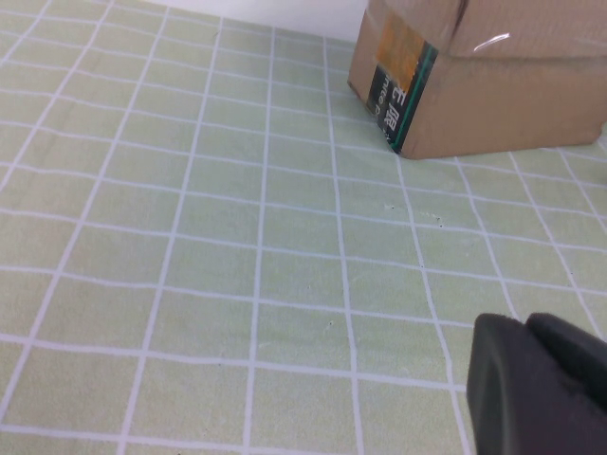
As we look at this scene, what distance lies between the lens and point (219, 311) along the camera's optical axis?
0.919 ft

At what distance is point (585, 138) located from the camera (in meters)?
0.474

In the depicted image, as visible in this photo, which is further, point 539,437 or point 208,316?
point 208,316

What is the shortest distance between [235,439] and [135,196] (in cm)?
15.9

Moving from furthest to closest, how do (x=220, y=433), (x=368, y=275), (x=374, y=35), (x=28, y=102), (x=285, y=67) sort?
(x=285, y=67) > (x=374, y=35) > (x=28, y=102) > (x=368, y=275) > (x=220, y=433)

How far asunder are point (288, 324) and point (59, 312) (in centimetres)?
10.6

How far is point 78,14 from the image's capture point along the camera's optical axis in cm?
48.8

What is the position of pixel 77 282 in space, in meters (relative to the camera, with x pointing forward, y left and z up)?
(0.278, 0.107, -0.020)

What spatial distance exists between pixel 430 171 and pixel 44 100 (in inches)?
10.50

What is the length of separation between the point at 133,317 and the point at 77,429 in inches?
2.30

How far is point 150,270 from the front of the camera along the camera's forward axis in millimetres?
291

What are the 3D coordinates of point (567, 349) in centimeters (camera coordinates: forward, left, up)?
(9.5, -4.4, -1.8)

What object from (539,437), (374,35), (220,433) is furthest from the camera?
(374,35)

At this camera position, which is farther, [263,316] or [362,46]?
[362,46]

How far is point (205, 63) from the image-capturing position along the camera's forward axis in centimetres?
46.5

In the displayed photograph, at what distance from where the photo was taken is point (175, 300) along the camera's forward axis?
280 millimetres

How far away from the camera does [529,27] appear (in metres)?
0.363

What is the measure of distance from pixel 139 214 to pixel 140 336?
85 mm

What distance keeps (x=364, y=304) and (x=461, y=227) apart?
10.4 cm

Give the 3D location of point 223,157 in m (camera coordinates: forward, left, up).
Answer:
(0.375, 0.050, 0.054)

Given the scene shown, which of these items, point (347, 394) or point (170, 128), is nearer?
point (347, 394)

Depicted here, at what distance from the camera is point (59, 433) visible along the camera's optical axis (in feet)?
0.730

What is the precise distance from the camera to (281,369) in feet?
0.859
